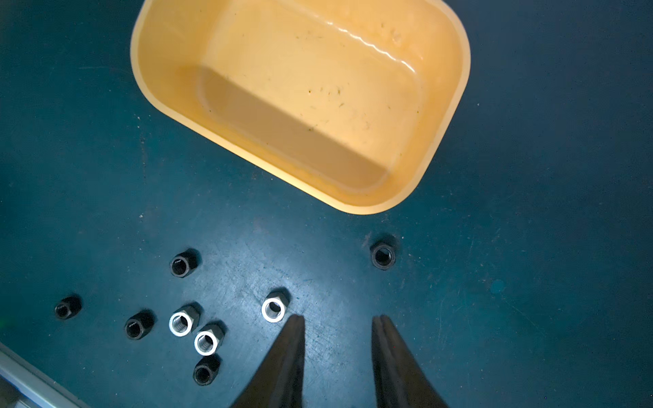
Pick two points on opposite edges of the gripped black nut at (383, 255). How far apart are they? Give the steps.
True size ≈ 2.6 cm
Edge pixels: (383, 242), (383, 269)
Size in the image = 269 - 242 = 27 px
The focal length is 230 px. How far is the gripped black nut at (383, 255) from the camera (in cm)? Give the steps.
Distance = focal length × true size / size in the image = 230 × 2.6 / 27 = 22.1 cm
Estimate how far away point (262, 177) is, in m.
0.24
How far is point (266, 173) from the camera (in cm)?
24.1
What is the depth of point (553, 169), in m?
0.23
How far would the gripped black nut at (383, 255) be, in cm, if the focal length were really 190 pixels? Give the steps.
Distance = focal length × true size / size in the image = 190 × 2.6 / 27 = 18.3 cm
